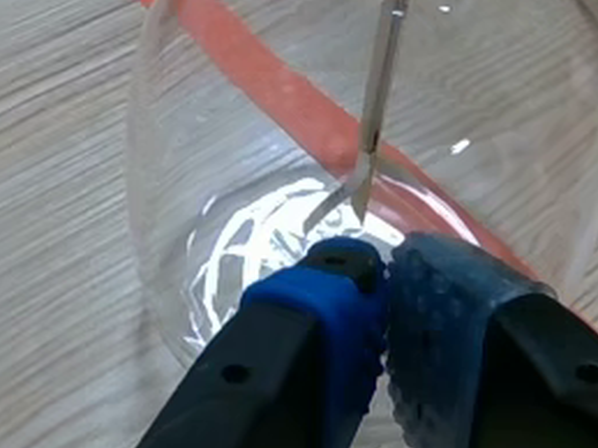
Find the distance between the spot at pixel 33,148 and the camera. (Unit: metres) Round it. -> 0.23 metres
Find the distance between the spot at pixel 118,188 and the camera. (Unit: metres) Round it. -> 0.23 metres
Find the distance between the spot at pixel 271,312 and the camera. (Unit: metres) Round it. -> 0.10 metres
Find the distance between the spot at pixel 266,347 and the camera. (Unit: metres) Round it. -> 0.09 metres
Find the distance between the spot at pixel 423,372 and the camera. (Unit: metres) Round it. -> 0.12 metres
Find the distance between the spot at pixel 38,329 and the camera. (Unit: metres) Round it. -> 0.20 metres
